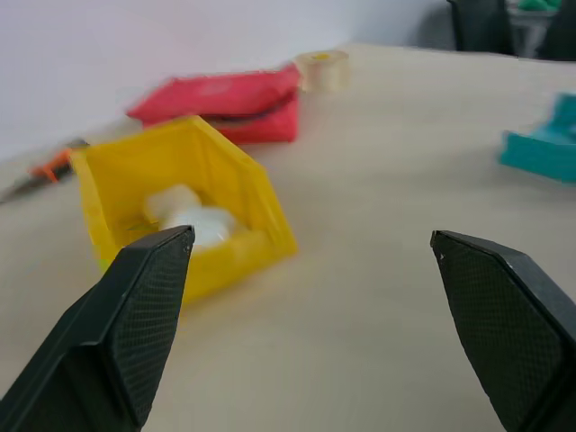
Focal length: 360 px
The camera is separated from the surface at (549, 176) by 33.0 cm.
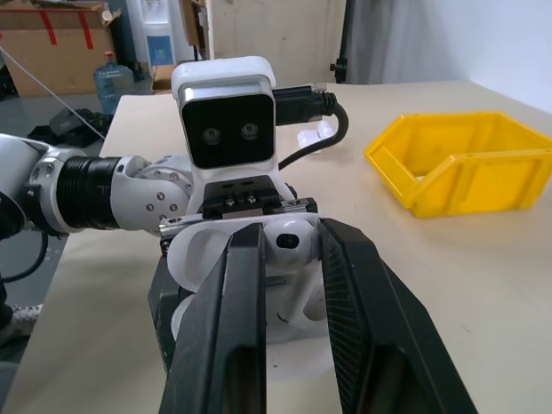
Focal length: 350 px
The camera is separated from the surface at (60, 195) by 24.4 cm.
